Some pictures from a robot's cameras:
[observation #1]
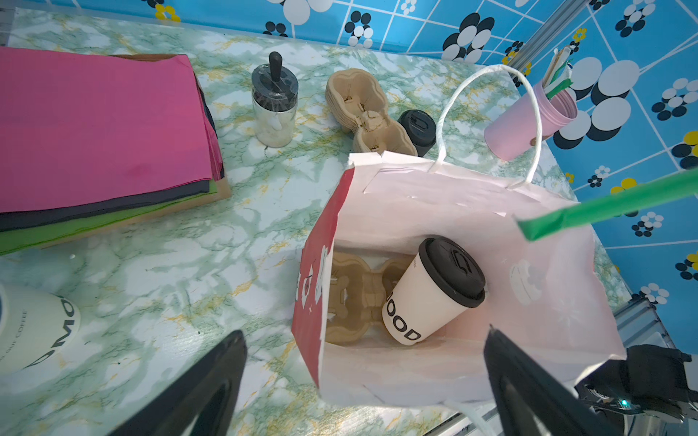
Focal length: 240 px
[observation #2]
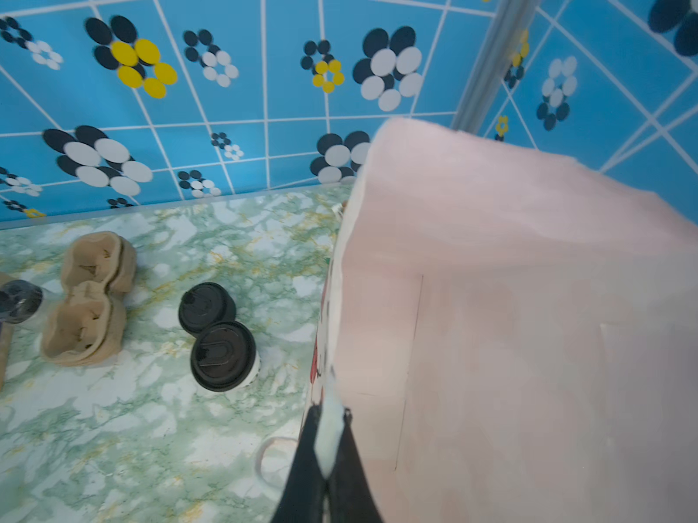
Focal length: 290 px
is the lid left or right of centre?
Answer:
left
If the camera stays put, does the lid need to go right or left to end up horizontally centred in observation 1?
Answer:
left
